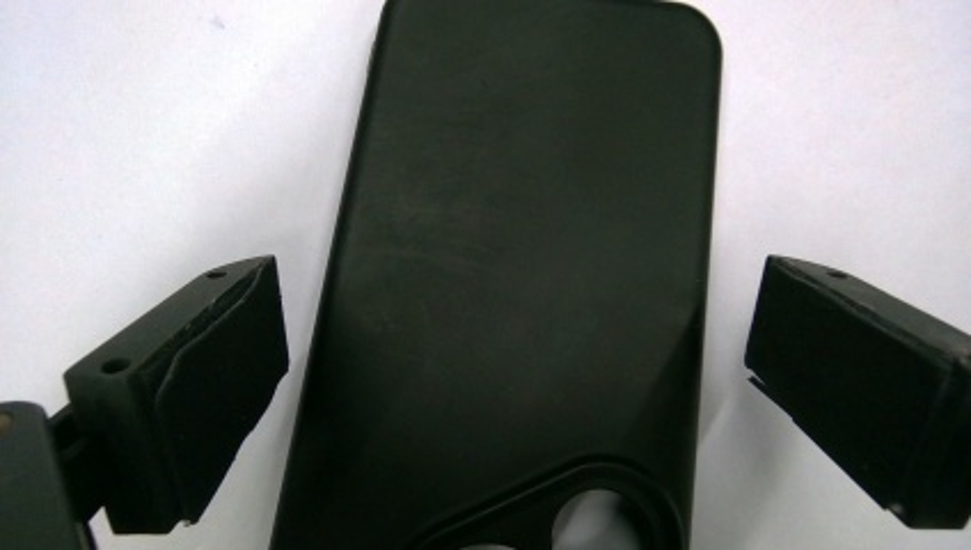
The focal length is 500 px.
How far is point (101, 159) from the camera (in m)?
0.117
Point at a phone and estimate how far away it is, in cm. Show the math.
Position in the image: (500, 397)
Edges: (328, 266), (703, 291)
Size in pixels = sqrt((703 - 328)^2 + (291 - 266)^2) = 376 px
Physical size: about 7.9 cm
Depth = focal length * physical size / size in pixels = 500 * 7.9 / 376 = 10.5 cm
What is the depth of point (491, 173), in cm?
10.7
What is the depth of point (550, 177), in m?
0.107
